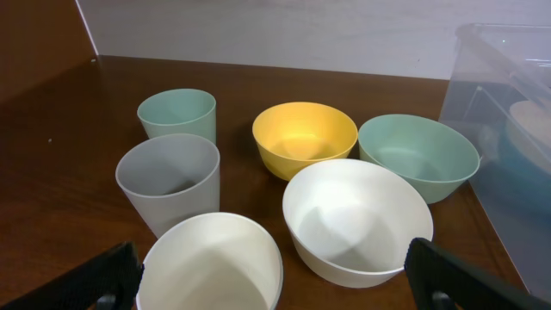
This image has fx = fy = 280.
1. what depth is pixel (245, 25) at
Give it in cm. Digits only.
54.8
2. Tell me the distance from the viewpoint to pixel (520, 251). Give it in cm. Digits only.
22.8
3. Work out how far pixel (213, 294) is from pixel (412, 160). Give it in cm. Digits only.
27.4
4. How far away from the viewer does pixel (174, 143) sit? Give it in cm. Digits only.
24.5
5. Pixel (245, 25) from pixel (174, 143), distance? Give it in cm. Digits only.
39.1
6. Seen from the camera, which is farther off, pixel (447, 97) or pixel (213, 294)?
pixel (447, 97)
